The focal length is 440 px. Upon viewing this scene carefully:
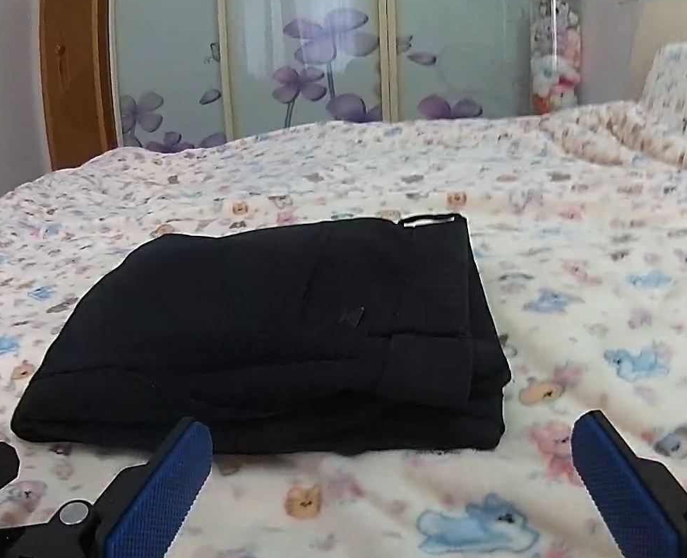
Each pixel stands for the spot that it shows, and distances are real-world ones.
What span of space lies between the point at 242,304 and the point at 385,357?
0.120 m

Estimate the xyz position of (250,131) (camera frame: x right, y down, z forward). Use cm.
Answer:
(-51.5, -79.5, 222.9)

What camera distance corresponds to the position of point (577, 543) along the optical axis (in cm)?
13.0

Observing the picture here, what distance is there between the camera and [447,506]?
6.56 inches

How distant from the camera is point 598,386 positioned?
212mm

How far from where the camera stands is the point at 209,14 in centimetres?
196.6

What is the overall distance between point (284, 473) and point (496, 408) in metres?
0.113

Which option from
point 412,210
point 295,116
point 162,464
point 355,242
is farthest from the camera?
point 295,116

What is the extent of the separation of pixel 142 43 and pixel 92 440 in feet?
8.336

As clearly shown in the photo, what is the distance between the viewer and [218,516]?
178mm

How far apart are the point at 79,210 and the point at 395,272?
76.7 centimetres

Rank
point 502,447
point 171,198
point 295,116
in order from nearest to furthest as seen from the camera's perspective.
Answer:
point 502,447 < point 171,198 < point 295,116

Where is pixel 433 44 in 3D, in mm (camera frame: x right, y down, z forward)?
(432, -1212, 1975)

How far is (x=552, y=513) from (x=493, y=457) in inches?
1.68

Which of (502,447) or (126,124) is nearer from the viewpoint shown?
(502,447)

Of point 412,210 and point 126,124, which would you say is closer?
point 412,210

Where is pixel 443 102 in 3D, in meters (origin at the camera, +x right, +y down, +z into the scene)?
(0.499, -0.923, 2.100)

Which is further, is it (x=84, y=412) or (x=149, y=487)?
(x=84, y=412)

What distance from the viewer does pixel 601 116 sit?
96.0 centimetres

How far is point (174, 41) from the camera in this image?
6.682 feet

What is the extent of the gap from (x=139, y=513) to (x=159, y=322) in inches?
8.77

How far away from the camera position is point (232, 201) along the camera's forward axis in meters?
0.617

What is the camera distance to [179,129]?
2254mm
